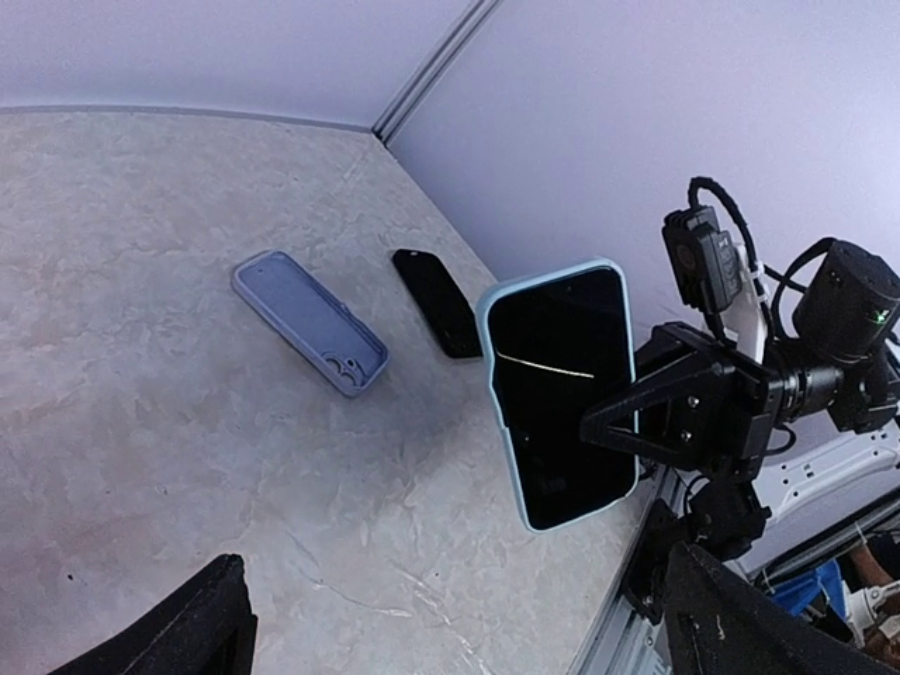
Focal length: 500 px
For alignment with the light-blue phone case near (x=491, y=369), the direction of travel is right.
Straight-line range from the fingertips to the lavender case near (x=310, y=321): 14.1 inches.
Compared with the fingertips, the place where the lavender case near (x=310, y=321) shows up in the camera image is higher.
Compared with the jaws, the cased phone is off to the right.
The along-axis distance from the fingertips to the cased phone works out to 5.6 inches.
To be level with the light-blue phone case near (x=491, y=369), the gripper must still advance 5.3 inches.
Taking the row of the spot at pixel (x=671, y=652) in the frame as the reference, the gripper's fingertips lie above it.
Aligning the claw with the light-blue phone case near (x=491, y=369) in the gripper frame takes 0.7 inches to the right and 1.0 inches down.
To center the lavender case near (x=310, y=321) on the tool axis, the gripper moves 4.9 inches to the left and 3.4 inches down.
